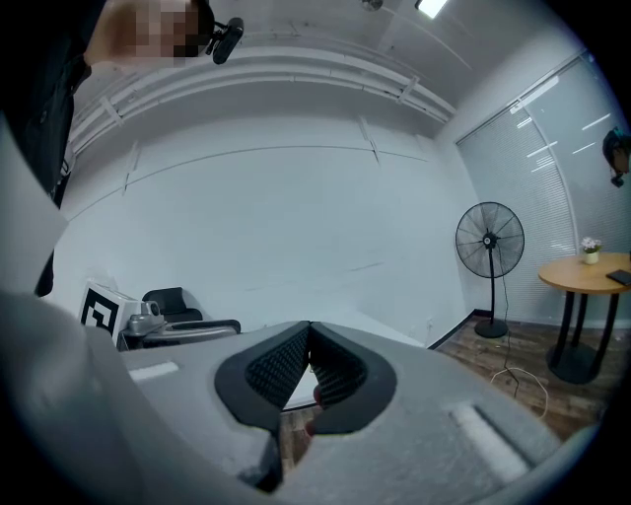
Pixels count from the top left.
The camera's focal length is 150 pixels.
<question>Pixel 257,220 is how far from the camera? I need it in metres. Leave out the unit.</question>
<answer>0.977</answer>
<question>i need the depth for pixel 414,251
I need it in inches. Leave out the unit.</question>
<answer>47.9</answer>
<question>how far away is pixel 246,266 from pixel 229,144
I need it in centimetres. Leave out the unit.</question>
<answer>103.7</answer>
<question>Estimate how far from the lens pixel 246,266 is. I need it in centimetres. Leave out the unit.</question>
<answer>93.5</answer>
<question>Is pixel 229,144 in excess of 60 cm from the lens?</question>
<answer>Yep</answer>
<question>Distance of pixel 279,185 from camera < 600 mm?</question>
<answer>Nope</answer>
